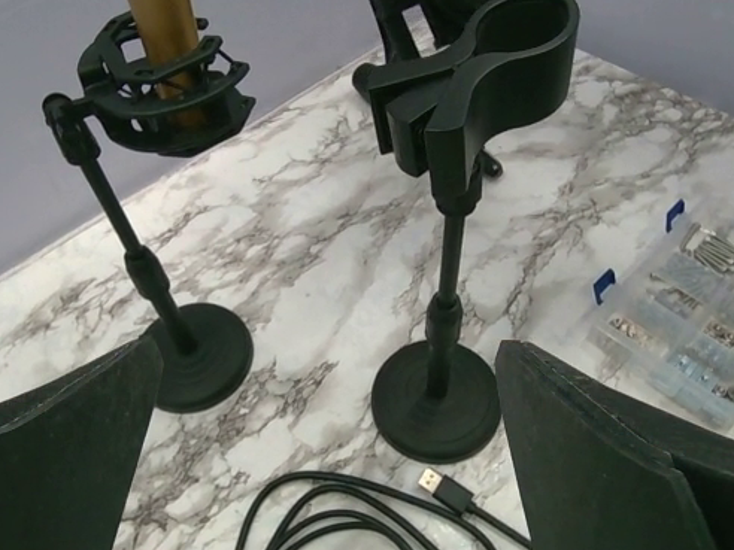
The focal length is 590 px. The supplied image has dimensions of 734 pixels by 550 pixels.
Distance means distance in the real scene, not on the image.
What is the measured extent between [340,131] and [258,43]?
141 millimetres

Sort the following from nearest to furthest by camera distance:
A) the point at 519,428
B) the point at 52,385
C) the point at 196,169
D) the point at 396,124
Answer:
the point at 52,385 → the point at 519,428 → the point at 396,124 → the point at 196,169

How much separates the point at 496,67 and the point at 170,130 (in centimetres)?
18.2

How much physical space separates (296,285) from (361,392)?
13.6cm

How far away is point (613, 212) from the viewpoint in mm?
617

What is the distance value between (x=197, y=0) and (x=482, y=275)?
41.3 cm

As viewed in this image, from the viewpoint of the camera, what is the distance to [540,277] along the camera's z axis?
0.571 m

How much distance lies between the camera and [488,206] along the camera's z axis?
63.2 cm

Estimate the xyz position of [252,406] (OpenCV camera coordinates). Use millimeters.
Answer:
(-99, 114, 505)

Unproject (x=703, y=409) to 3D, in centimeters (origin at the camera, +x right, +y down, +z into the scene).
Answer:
(27.5, 11.0, 47.7)

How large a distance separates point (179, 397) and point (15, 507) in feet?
1.428

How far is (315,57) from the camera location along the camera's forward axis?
2.531ft

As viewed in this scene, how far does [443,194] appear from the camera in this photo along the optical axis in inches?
10.05

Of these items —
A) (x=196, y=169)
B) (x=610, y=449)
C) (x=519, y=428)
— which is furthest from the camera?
(x=196, y=169)

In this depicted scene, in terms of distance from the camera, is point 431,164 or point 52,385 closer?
point 52,385

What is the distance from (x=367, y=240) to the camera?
2.012 ft

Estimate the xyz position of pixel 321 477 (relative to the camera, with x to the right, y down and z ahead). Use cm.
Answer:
(-3.6, 16.0, 45.7)

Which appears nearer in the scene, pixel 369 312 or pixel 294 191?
pixel 369 312

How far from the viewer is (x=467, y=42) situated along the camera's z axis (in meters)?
0.249

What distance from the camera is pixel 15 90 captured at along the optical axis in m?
0.534

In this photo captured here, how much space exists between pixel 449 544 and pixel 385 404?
11.7cm

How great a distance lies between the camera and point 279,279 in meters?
0.588

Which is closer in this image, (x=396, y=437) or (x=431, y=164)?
(x=431, y=164)
